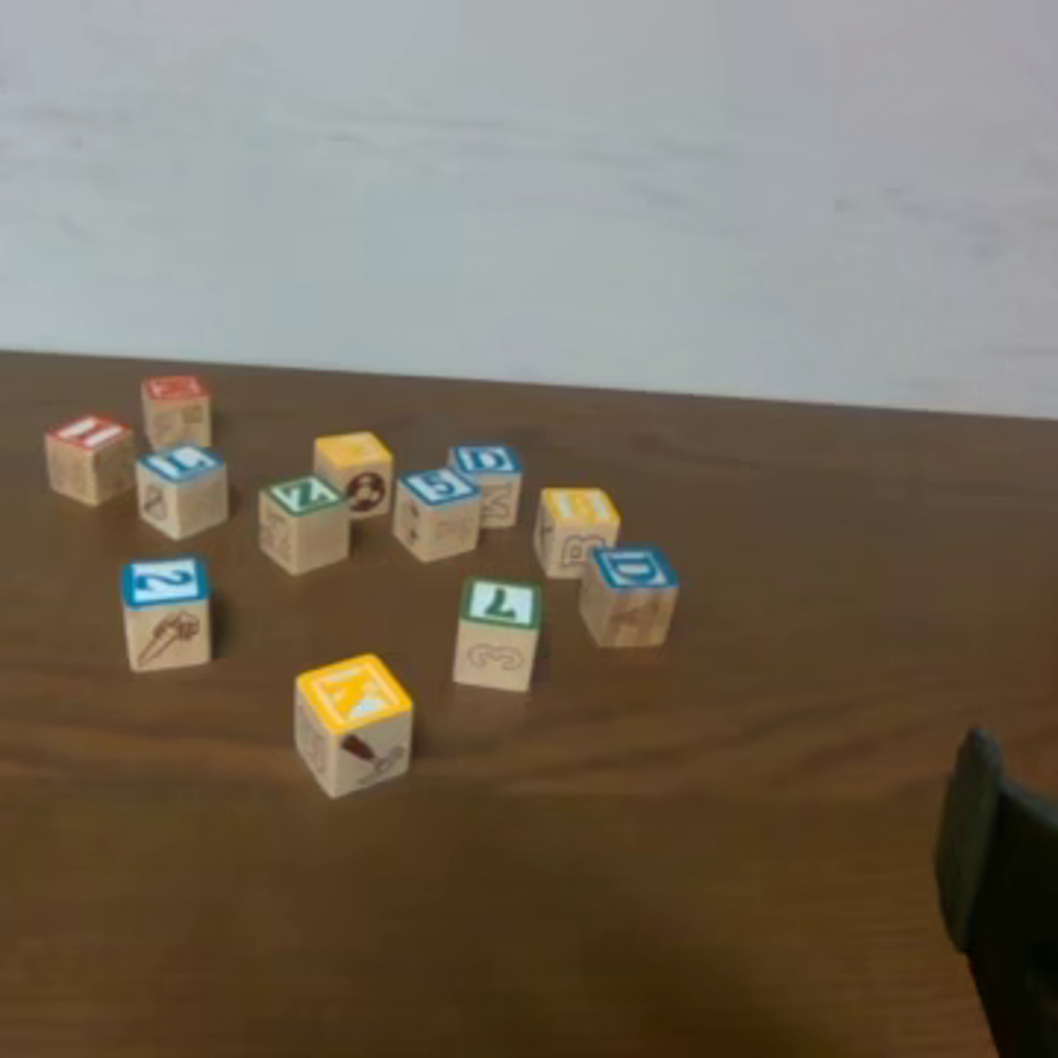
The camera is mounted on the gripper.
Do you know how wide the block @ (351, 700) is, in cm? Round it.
4
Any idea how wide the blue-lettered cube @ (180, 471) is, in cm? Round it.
4
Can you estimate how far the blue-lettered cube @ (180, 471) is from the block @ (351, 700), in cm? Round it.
17
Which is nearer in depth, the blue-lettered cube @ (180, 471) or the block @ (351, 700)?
block
